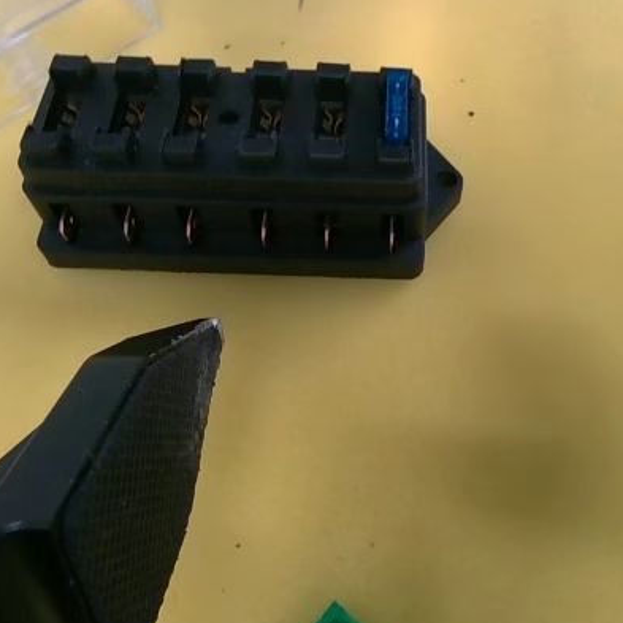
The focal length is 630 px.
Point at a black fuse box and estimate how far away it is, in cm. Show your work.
Pixel: (189, 165)
Opposite edges: (19, 159), (458, 174)
Span in pixels = √((458 - 19)² + (174 - 159)²) = 439 px
Real span ≈ 10.0 cm
Distance from the camera = focal length · real span / span in pixels = 630 · 10.0 / 439 = 14.4 cm
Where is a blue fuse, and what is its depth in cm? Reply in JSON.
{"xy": [397, 78], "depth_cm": 13.9}
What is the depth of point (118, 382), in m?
0.070
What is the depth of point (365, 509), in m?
0.125
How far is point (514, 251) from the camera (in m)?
0.154
